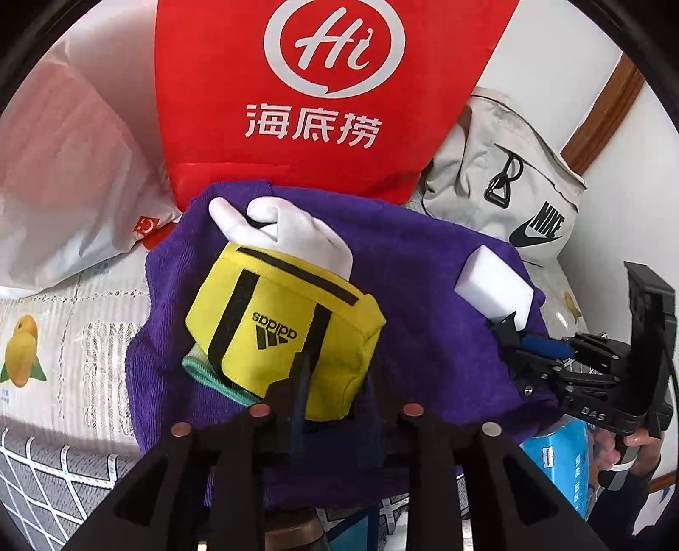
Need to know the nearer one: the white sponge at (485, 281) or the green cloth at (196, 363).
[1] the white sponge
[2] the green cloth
2
